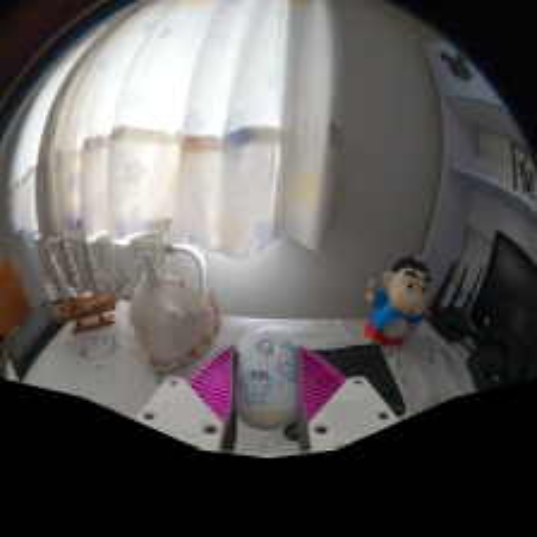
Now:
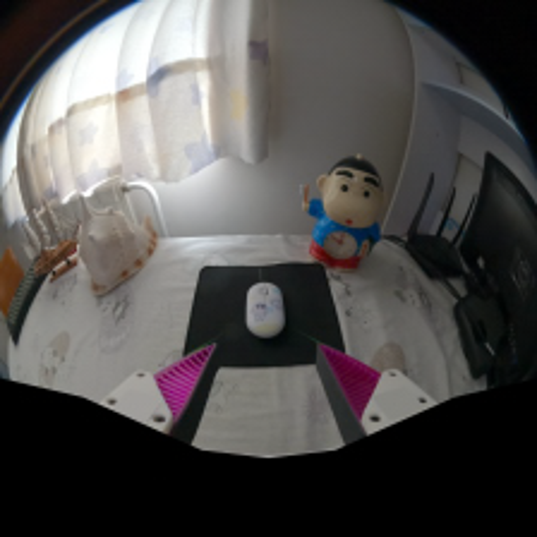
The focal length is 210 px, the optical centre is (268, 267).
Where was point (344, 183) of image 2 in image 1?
[410, 282]
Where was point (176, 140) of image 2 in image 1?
[250, 216]
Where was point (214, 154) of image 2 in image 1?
[272, 234]
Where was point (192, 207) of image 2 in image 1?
[238, 282]
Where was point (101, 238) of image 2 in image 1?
[180, 314]
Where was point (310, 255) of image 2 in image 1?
[367, 337]
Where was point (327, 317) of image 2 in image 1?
[390, 385]
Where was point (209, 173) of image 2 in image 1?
[263, 252]
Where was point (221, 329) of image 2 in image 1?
hidden
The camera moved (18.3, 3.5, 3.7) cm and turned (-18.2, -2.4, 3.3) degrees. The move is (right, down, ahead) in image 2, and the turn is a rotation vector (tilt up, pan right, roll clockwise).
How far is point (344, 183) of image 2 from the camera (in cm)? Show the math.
Same point in image 1: (410, 282)
Lens distortion: too large to triangulate
Depth: about 29.7 cm
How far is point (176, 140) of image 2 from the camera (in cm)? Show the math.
Same point in image 1: (250, 216)
Lens distortion: too large to triangulate
Depth: about 38.9 cm
